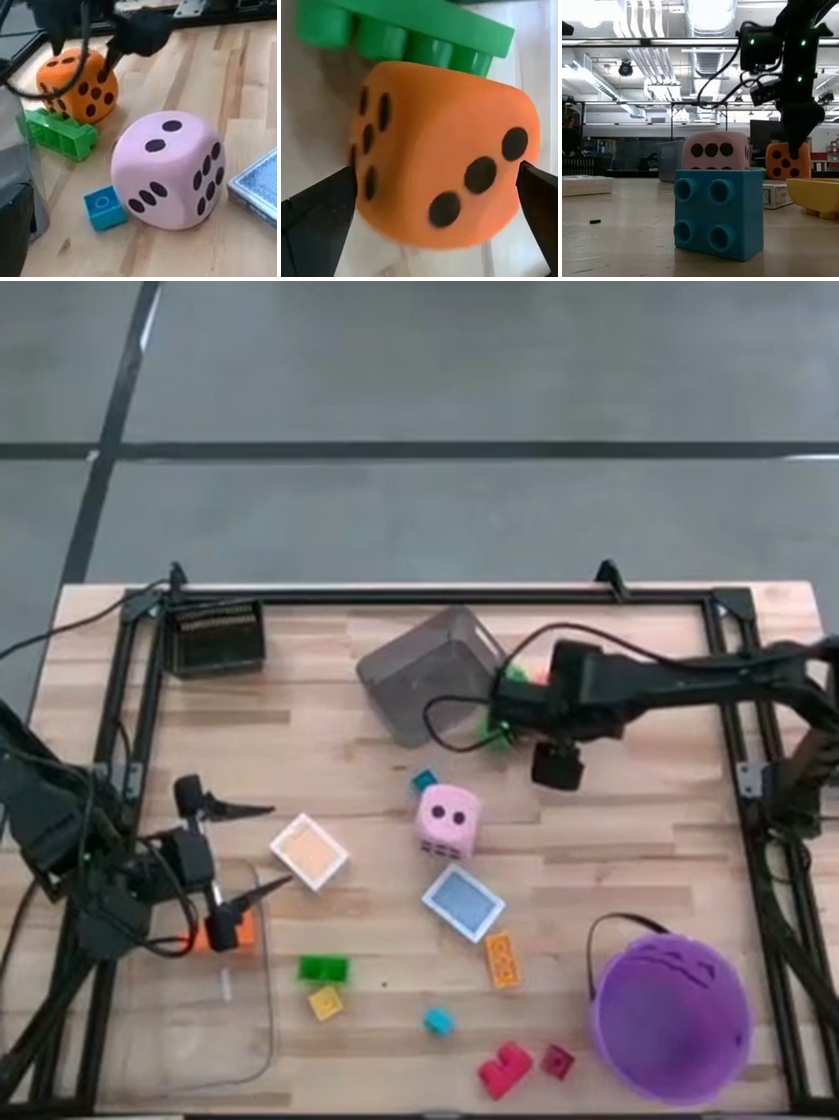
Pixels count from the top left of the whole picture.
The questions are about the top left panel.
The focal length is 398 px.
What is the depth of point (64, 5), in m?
0.365
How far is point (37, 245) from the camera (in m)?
0.380
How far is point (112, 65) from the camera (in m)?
0.488
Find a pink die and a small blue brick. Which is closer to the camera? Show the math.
Pink die: at (167, 171), depth ≈ 30.3 cm
Small blue brick: at (103, 206), depth ≈ 36.9 cm
Compare the depths: 30.3 < 36.9
Closer: pink die
